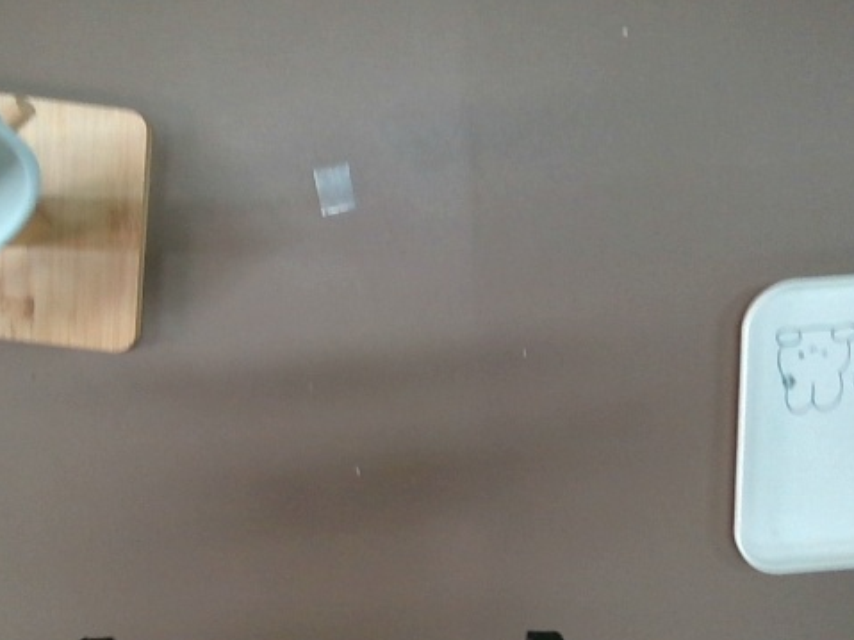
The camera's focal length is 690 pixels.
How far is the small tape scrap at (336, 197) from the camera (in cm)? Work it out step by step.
Actual span ~ 3.3 cm
Edge pixels: (330, 166), (340, 215)
Apparent span = sqrt((340 - 330)**2 + (215 - 166)**2) = 50 px
Distance from the camera = focal length * actual span / apparent span = 690 * 3.3 / 50 = 45.5 cm
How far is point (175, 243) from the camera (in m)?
0.48
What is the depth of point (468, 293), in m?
0.49
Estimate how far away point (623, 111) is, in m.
0.47
